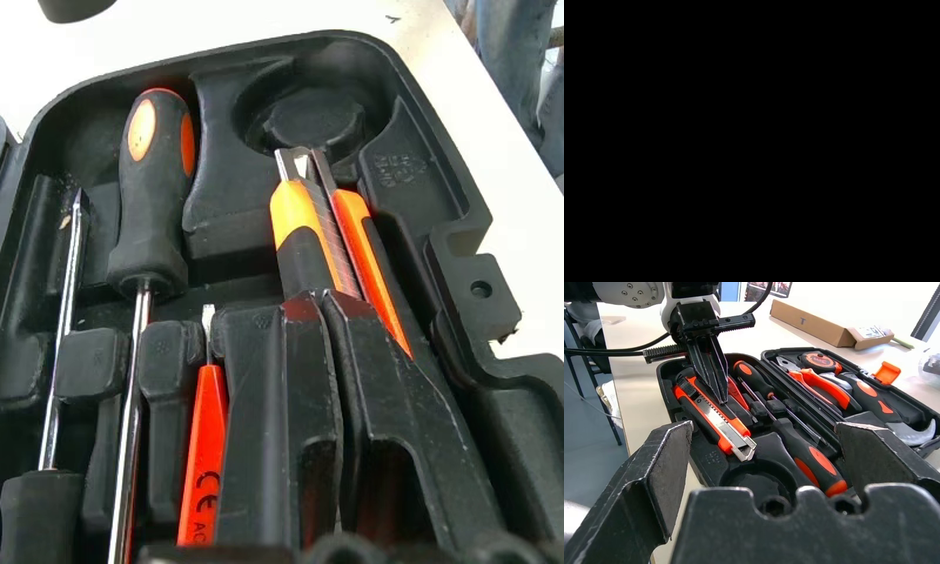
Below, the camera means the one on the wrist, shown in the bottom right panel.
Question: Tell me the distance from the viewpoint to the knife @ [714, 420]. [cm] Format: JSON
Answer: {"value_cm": 21.1}

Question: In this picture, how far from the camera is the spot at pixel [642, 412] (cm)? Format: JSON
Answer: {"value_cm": 24.1}

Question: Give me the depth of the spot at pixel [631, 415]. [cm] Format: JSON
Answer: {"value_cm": 23.6}

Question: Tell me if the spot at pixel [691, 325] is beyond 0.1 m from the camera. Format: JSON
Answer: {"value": true}

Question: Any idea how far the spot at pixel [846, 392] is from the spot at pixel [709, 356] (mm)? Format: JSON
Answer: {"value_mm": 186}

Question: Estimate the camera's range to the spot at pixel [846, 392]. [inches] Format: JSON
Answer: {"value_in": 12.1}

